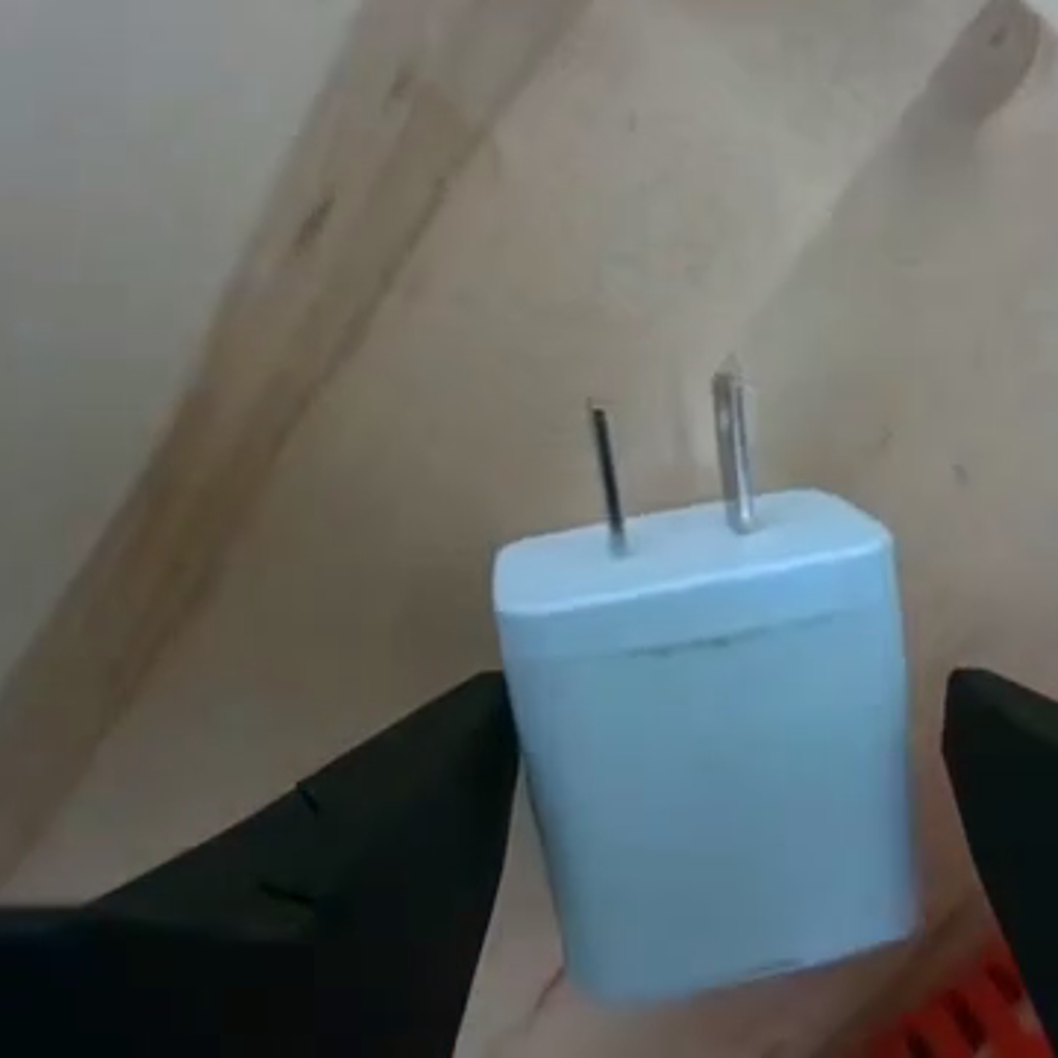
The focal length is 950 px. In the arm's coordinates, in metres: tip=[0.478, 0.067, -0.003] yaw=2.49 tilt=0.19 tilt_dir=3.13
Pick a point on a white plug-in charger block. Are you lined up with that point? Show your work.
White plug-in charger block: at (709, 747)
Spot straight below the gripper: (740, 703)
Error right in the image ≈ -0.007 m
Error up in the image ≈ 0.005 m, after correcting for the viewing angle (in raw pixels, the point is below the landing spot)
Image right, in the arm's axes = (cos(yaw), sin(yaw)) = (cos(2.49), sin(2.49)) = (-0.795, 0.606)
Image up, in the arm's axes = (-sin(yaw), cos(yaw)) = (-0.606, -0.795)
Move = error right * image right + error up * image up = -0.007 * (-0.795, 0.606) + 0.005 * (-0.606, -0.795) = (0.003, -0.008) m
New position = tip + move = (0.478, 0.067) + (0.003, -0.008) = (0.481, 0.059) m
Distance to move = sqrt(0.003^2 + (-0.008)^2) = 0.009 m
Lined up (within 0.02 m)? 0.009 < 0.02, so yes
